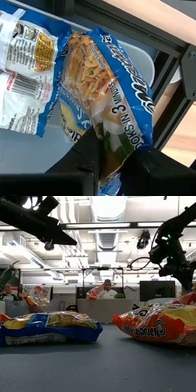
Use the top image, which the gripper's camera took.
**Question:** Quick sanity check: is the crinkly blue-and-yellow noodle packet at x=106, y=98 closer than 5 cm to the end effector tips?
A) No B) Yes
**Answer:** B) Yes

